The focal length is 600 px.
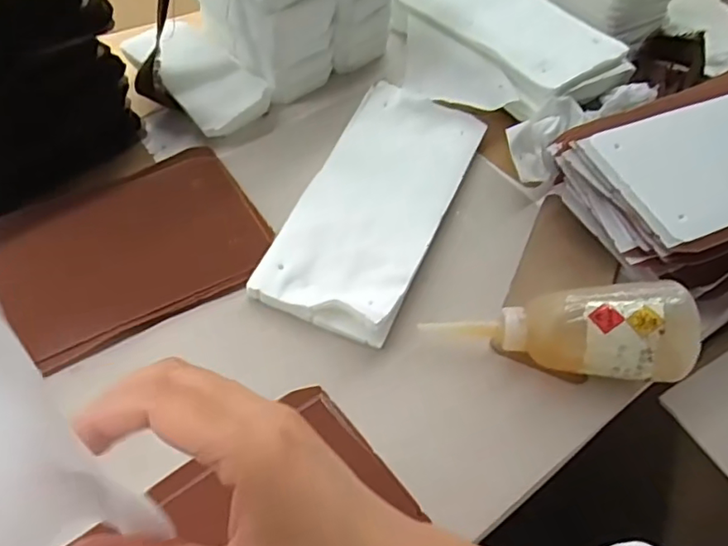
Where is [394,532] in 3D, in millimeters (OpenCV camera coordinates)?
(11, 94, 218)

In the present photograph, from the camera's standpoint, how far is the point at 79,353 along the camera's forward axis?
39.8 cm

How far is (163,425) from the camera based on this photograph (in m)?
0.203

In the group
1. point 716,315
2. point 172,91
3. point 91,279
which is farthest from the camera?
point 172,91

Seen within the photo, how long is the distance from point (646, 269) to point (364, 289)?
21.0 cm

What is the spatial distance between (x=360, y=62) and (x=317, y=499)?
19.35 inches

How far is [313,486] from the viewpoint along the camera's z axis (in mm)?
204

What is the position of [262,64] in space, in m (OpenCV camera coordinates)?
(-0.094, -0.193, 0.547)

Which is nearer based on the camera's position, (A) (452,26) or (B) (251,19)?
(B) (251,19)

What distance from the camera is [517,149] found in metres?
0.517

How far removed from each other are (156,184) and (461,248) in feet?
0.840

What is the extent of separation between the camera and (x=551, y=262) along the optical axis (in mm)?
478

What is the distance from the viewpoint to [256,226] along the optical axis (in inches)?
18.58

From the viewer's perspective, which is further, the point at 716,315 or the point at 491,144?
the point at 491,144

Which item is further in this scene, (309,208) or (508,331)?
(309,208)

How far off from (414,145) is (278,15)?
0.158 m

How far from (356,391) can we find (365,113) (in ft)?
0.840

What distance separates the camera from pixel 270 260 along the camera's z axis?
1.458 ft

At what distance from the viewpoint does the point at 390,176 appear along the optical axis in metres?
0.505

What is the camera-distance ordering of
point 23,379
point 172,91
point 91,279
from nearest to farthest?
1. point 23,379
2. point 91,279
3. point 172,91

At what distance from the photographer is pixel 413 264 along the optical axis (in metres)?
0.453

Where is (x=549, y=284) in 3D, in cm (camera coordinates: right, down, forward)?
(14.4, 0.9, 47.3)

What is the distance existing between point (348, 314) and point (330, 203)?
0.366ft
